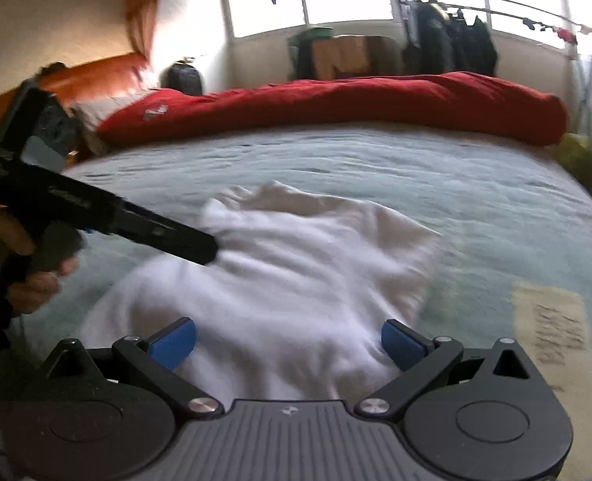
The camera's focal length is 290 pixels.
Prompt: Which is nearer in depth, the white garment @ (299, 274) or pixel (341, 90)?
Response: The white garment @ (299, 274)

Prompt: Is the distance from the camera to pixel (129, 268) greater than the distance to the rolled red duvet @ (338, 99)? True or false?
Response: False

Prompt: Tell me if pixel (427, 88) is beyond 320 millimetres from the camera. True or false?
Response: True

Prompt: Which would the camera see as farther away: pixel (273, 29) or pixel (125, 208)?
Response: Pixel (273, 29)

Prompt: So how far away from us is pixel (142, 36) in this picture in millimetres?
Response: About 1338 millimetres

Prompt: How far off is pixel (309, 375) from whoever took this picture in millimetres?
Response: About 116 millimetres

